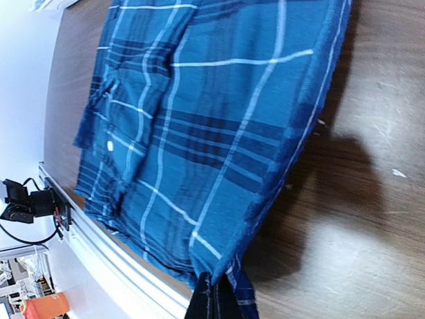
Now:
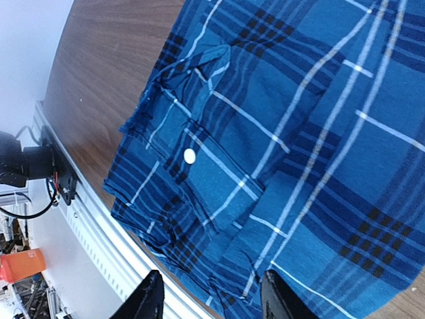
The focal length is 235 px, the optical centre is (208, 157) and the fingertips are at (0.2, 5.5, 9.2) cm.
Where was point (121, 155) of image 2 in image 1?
[82, 165]
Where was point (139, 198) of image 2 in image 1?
[94, 191]
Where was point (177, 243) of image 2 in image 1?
[117, 214]
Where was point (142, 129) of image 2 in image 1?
[88, 142]
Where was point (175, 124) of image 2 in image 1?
[102, 130]
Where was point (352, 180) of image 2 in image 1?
[179, 105]
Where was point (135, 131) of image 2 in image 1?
[84, 144]
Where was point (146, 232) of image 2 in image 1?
[102, 215]
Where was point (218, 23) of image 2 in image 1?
[111, 60]
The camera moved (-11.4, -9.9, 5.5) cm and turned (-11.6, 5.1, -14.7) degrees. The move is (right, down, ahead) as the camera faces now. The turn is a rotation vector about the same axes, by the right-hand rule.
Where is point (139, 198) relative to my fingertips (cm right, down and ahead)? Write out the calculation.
In image 1: (94, 191)
Lens distortion: large, but it has little effect on this depth
Without the rotation = (94, 191) rotated by (11.6, -5.1, 14.7) degrees = (68, 110)
Parallax in y = 110 - 198 = -88 px
Pixels from centre = 110 - 157 = -47 px
Depth = (focal length × move down - pixels from centre × move ahead) / parallax = (235 × (-9.9) - (-47) × 5.5) / (-88) = (-2326.5 - (-258.5)) / (-88) = -2068 / (-88) = 23.5 cm
Right of the camera ≈ -7.2 cm
Down from the camera ≈ 4.3 cm
From the fingertips = (right, down, depth) - fingertips = (-7.2, 4.3, 23.5) - (0.2, 5.5, 9.2) = (-7.4, -1.2, 14.3) cm
Between the fingers? no
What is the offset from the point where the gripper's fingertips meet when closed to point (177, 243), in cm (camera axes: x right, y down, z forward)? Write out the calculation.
In image 1: (117, 214)
Lens distortion: small
Without the rotation = (117, 214) rotated by (11.6, -5.1, 14.7) degrees = (88, 139)
Parallax in y = 139 - 243 = -104 px
Pixels from centre = 139 - 157 = -18 px
Depth = (focal length × move down - pixels from centre × move ahead) / parallax = (235 × (-9.9) - (-18) × 5.5) / (-104) = (-2326.5 - (-99)) / (-104) = -2227.5 / (-104) = 21.4 cm
Right of the camera ≈ -3.0 cm
Down from the camera ≈ 8.3 cm
From the fingertips = (right, down, depth) - fingertips = (-3.0, 8.3, 21.4) - (0.2, 5.5, 9.2) = (-3.2, 2.8, 12.2) cm
Between the fingers? no
